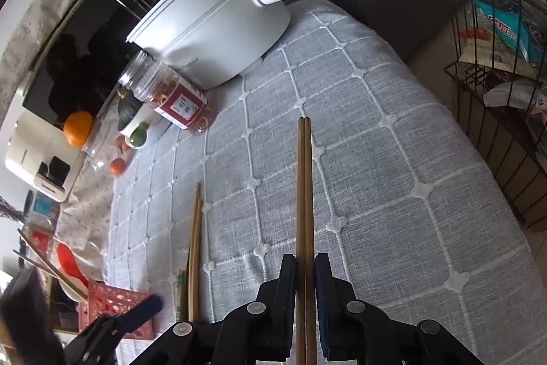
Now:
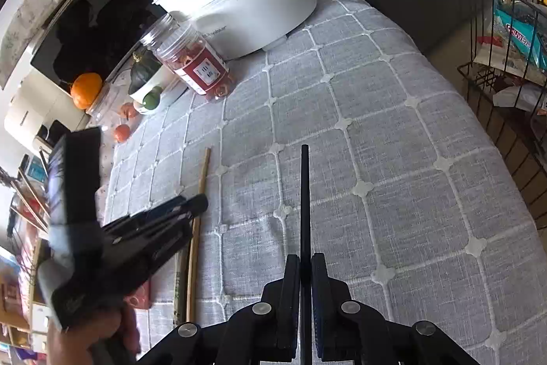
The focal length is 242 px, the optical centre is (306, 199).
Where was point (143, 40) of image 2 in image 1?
[121, 80]
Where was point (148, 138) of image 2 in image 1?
[142, 173]
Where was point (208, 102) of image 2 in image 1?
[191, 136]
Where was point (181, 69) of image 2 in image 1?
[158, 108]
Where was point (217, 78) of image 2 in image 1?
[195, 112]
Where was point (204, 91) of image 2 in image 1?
[185, 126]
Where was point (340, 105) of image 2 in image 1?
[313, 132]
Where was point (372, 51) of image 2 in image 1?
[346, 67]
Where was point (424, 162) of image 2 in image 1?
[401, 191]
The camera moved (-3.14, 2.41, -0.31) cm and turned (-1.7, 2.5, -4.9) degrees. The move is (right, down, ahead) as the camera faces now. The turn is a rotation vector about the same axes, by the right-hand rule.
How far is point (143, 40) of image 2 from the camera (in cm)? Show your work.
Same point in image 1: (121, 80)
Lens distortion: too large to triangulate
Depth ≈ 22.7 cm
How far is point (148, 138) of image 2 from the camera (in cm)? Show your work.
Same point in image 1: (142, 173)
Lens distortion: too large to triangulate
Depth ≈ 36.8 cm
